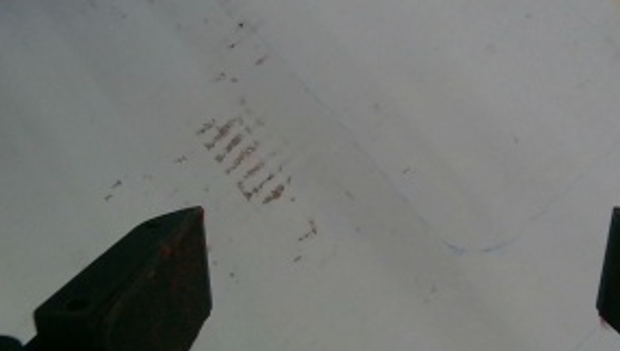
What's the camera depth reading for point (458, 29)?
It's about 0.334 metres away.

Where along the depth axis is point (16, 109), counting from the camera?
Close to 0.354 metres.

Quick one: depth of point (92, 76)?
Depth: 0.354 metres.

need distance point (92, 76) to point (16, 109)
My estimate is 0.056 metres.

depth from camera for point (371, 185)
0.310 metres or so.

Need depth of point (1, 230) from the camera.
I'd estimate 0.331 metres.

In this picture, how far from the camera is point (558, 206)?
Close to 0.292 metres.

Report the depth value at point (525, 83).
0.317 metres or so.

